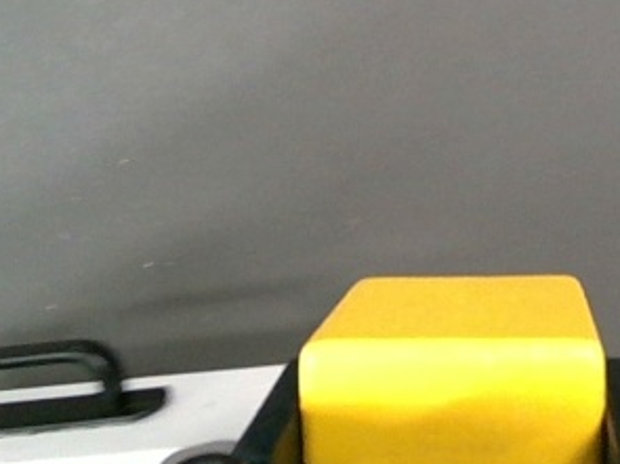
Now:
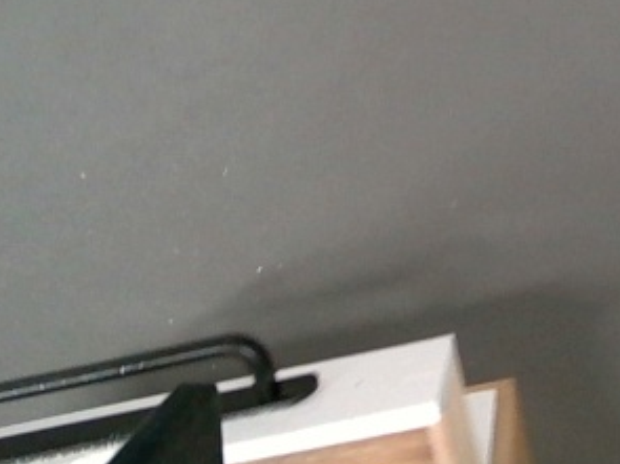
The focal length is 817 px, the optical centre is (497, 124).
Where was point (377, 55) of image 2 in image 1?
[292, 62]
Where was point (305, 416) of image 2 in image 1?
[146, 436]
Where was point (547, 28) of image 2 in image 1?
[468, 55]
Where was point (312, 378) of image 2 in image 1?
[162, 393]
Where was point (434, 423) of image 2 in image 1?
hidden
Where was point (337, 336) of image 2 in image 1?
[220, 341]
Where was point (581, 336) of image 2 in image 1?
hidden
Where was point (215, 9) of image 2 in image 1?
out of view
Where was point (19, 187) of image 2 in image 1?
out of view
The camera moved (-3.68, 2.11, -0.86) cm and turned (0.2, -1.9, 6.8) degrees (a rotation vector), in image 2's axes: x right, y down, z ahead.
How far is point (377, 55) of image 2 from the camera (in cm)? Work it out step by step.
Same point in image 1: (292, 62)
Lens distortion: small
Without the rotation = (292, 62) rotated by (-0.2, 1.9, -6.8) degrees = (315, 88)
Parallax in x = 315 − 377 = -62 px
Pixels from centre = 315 − 497 = -182 px
Depth = (focal length × move right − pixels from centre × move ahead) ÷ parallax = (817 × (-3.68) − (-182) × (-0.86)) ÷ (-62) = (-3006.56 − 156.52) ÷ (-62) = -3163.08 ÷ (-62) = 51.0 cm
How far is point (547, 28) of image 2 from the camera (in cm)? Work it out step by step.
Same point in image 1: (468, 55)
Lens distortion: small
Without the rotation = (468, 55) rotated by (-0.2, 1.9, -6.8) degrees = (487, 60)
Parallax in x = 487 − 547 = -60 px
Pixels from centre = 487 − 497 = -10 px
Depth = (focal length × move right − pixels from centre × move ahead) ÷ parallax = (817 × (-3.68) − (-10) × (-0.86)) ÷ (-60) = (-3006.56 − 8.6) ÷ (-60) = -3015.16 ÷ (-60) = 50.3 cm
